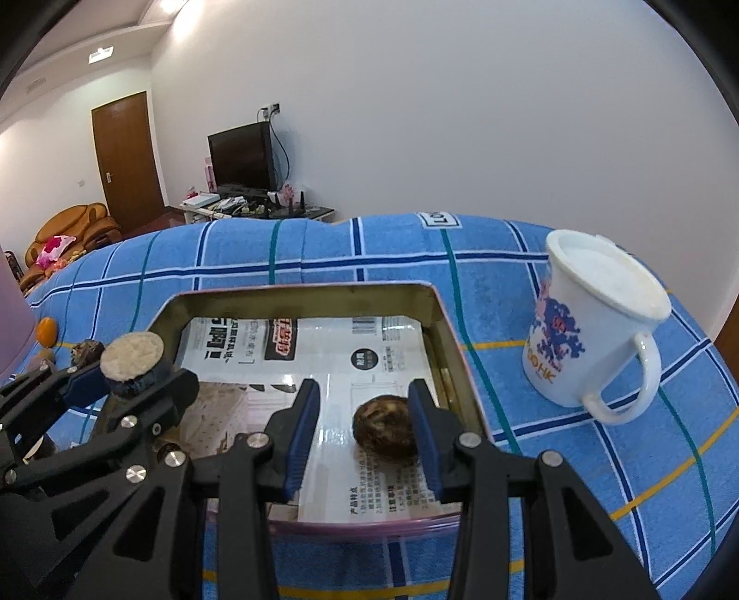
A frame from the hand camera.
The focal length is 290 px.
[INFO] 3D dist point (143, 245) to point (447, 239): 12.8 inches
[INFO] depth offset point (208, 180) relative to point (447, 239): 69.7 inches
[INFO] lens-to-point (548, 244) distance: 5.4 inches
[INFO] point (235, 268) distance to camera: 9.2 inches
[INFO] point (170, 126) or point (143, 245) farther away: Point (170, 126)
